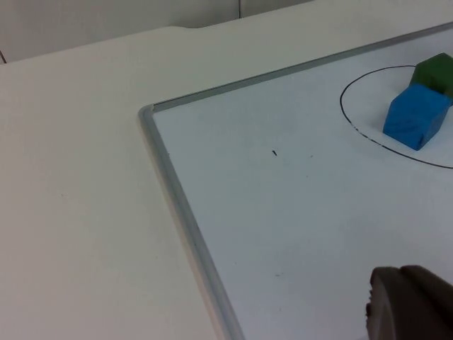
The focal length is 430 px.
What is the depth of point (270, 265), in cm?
42.5
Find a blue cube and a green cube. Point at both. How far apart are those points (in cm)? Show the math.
Blue cube: pixel (417, 112), depth ≈ 49.6 cm
Green cube: pixel (433, 74), depth ≈ 53.8 cm
Difference across the image ≈ 6.5 cm
Depth difference = 53.8 - 49.6 = 4.2 cm
Total distance = √(difference across the image² + depth difference²) = √(6.5² + 4.2²) = 7.7 cm
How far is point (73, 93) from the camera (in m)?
0.620
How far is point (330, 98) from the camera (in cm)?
59.2
